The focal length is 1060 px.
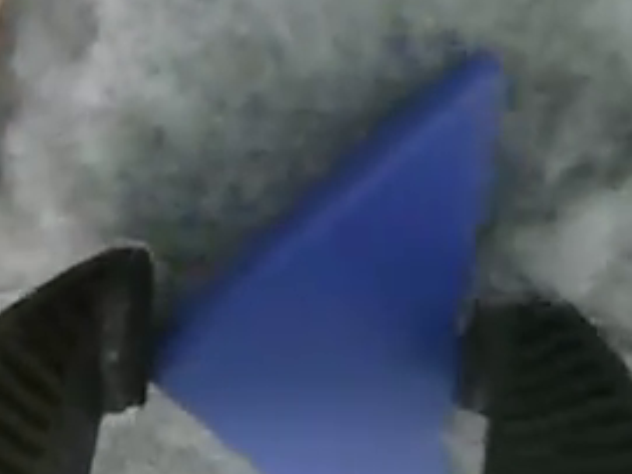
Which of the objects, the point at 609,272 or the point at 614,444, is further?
the point at 609,272

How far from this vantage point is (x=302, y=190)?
0.116 meters

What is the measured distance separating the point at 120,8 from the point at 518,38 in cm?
4.1

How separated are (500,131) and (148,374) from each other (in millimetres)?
46

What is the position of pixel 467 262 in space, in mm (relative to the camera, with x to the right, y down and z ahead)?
(16, 2, 113)

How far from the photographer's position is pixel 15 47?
106 mm

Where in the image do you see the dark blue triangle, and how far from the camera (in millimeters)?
[341,309], 114 millimeters

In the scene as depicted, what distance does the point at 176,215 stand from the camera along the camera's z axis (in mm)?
117

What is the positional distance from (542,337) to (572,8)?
0.034 m

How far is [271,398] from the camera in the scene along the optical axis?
4.72 inches

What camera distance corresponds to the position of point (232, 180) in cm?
11.5

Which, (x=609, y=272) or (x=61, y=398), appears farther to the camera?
(x=609, y=272)

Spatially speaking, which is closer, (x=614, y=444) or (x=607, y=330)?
(x=614, y=444)

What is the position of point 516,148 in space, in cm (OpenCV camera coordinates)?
(2.1, -0.9, 11.4)

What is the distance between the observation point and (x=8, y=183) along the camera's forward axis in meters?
0.114

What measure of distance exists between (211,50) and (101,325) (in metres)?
0.030

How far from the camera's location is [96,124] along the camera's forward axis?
11.1 cm

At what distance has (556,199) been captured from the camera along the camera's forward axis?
0.385ft
